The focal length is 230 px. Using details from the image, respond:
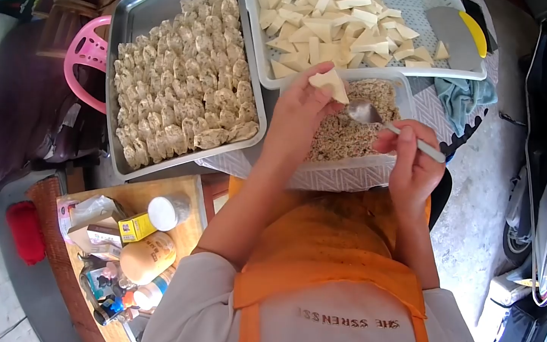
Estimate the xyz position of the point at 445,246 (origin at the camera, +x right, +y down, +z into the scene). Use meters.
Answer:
(0.949, 0.393, 0.977)

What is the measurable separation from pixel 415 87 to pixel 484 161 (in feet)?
3.469

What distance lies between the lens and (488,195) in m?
0.929

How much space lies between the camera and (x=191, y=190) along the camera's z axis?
22.89 inches

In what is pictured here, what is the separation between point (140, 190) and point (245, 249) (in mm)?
444

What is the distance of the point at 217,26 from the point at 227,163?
0.885 ft

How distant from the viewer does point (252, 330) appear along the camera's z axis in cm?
16.8

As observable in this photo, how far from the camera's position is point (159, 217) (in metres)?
0.495

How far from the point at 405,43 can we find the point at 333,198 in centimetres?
35.3

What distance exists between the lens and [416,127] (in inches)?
8.42

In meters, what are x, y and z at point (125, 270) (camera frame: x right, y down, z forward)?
(-0.372, 0.231, 0.453)

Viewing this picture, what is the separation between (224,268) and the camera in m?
0.299

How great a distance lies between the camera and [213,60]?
37.8 cm

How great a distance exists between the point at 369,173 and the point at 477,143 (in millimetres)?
1059

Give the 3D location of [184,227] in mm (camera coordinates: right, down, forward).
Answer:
(-245, 147, 588)

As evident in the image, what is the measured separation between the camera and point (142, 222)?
50.7cm

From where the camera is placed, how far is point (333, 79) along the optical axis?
0.259 meters
